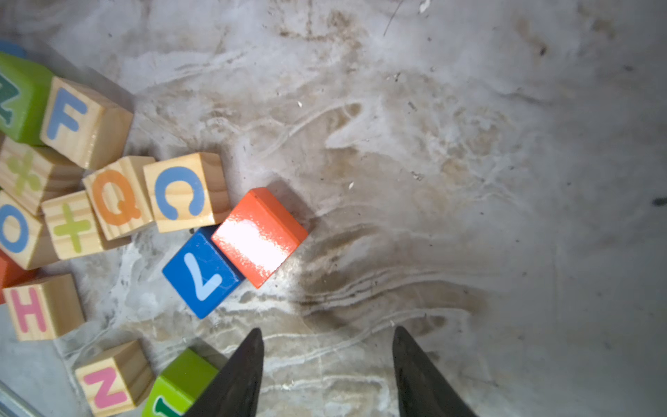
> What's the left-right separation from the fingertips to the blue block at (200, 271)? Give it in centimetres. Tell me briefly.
Around 5.8 cm left.
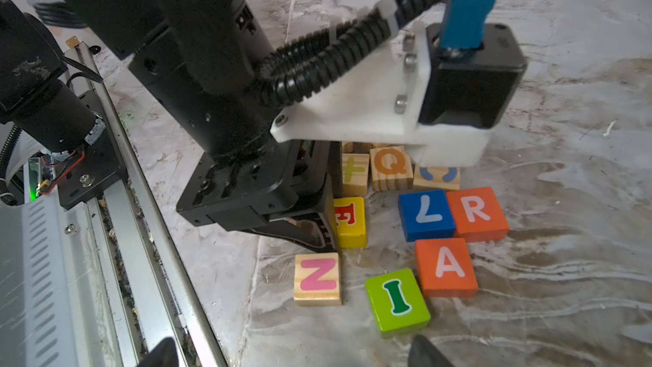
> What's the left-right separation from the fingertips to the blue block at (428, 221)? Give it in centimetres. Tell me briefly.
Around 8.7 cm right.
